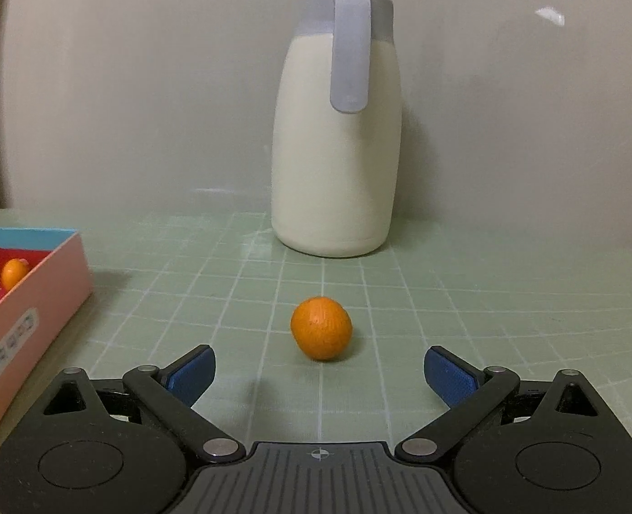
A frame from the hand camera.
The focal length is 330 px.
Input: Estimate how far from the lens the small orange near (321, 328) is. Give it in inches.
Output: 7 in
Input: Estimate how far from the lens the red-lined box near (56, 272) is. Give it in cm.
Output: 19 cm
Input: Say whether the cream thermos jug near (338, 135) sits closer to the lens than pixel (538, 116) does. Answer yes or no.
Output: yes
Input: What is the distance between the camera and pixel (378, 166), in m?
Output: 0.29 m
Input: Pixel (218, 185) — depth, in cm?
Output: 45 cm
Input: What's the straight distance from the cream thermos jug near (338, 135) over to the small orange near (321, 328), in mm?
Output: 162 mm
